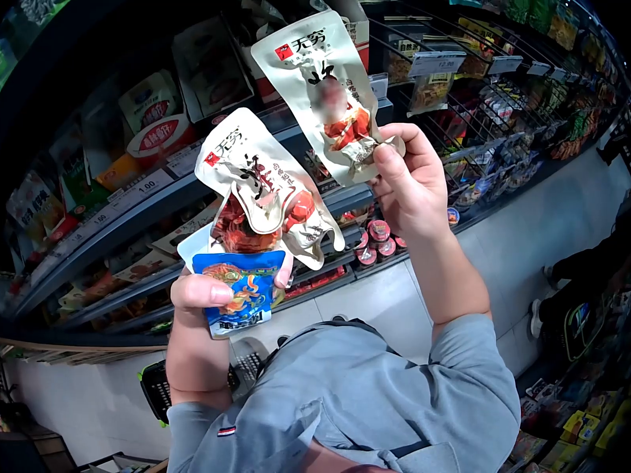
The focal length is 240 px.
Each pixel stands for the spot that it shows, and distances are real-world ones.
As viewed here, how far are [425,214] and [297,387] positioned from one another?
0.906 ft

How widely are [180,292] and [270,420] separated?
0.190m

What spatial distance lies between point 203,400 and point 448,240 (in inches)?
14.74

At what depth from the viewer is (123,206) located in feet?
0.816

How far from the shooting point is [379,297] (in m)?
1.298

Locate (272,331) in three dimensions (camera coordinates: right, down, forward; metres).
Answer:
(-0.261, 0.586, 1.405)

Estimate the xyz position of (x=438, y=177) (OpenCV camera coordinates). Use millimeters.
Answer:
(118, -56, 205)

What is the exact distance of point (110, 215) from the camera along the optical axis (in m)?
0.246

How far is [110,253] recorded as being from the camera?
0.386 meters

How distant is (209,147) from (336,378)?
30.7 centimetres

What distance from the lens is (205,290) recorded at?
0.159m

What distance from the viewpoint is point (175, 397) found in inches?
10.23

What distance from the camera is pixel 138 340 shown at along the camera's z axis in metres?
0.986

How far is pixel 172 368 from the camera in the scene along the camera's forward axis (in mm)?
257

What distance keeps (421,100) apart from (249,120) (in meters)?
0.510

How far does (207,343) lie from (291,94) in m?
0.286

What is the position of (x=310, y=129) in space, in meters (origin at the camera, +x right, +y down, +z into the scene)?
(-0.003, -0.088, 0.186)

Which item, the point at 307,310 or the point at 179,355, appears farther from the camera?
the point at 307,310

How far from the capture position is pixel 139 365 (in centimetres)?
113.0
